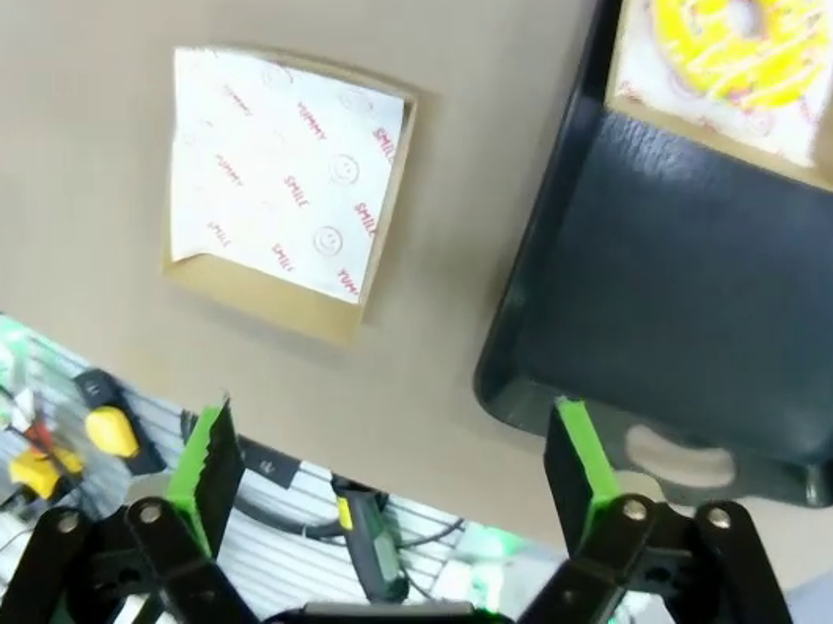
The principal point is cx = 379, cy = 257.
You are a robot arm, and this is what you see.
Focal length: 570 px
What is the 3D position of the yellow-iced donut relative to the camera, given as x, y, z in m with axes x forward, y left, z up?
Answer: (0.204, -0.163, 0.111)
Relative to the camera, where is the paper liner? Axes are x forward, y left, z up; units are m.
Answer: (0.330, 0.053, 0.039)
